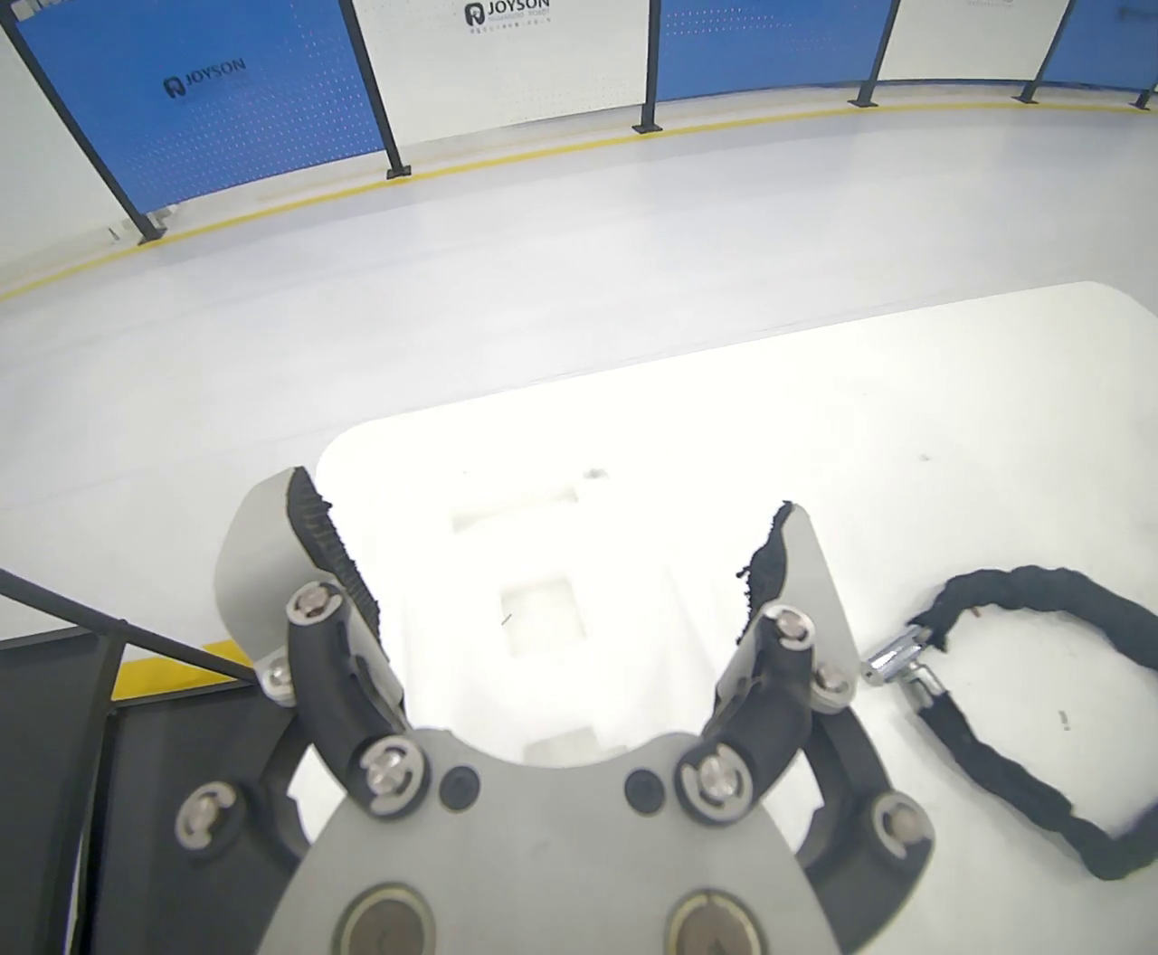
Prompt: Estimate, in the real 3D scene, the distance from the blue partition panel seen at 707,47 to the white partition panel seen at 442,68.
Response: 134.7 cm

